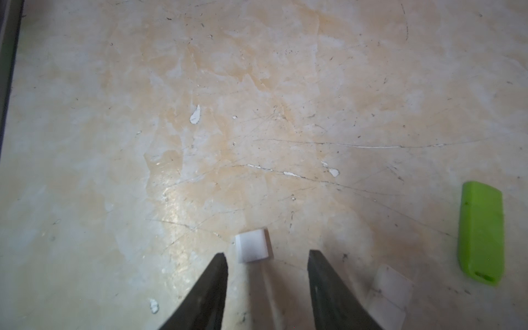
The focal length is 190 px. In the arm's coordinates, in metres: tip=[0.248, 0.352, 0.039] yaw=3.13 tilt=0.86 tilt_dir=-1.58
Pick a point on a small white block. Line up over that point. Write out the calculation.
Small white block: at (252, 246)
Spot straight below the gripper: (266, 263)
Gap right in the image: about -0.009 m
Gap up in the image: about 0.010 m
Image right, in the arm's axes = (cos(yaw), sin(yaw)) = (cos(3.13), sin(3.13)) = (-1.000, 0.012)
Image up, in the arm's axes = (-sin(yaw), cos(yaw)) = (-0.012, -1.000)
Move = gap right * image right + gap up * image up = -0.009 * (-1.000, 0.012) + 0.010 * (-0.012, -1.000) = (0.009, -0.010) m
Goal = tip + move = (0.248, 0.352) + (0.009, -0.010) = (0.257, 0.342) m
Length of the move = sqrt(0.009^2 + (-0.010)^2) = 0.013 m
Lined up before moving (within 0.02 m)? 0.013 < 0.02, so yes
